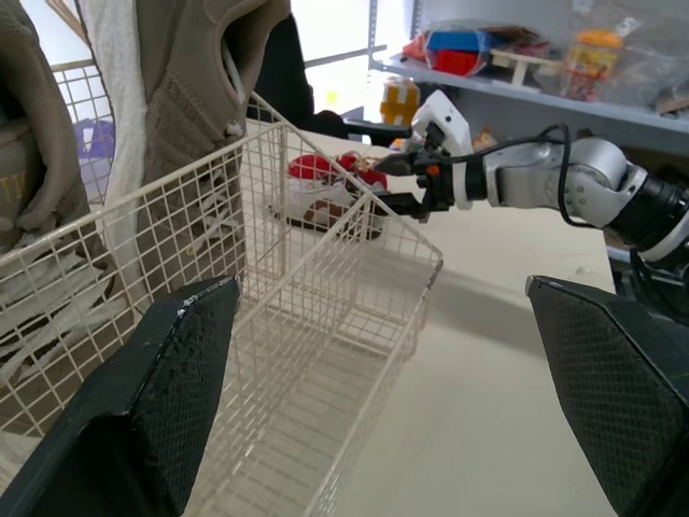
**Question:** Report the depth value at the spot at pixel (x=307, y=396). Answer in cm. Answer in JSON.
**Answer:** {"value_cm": 34}

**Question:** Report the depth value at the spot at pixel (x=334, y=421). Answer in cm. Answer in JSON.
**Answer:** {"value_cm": 32}

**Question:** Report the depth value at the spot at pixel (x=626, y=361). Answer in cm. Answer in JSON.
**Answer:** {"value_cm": 7}

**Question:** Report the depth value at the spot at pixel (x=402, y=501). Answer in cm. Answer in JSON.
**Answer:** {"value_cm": 28}

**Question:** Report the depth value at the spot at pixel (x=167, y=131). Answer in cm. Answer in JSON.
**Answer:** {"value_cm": 25}

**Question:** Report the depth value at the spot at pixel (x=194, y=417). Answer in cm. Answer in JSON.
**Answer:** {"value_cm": 7}

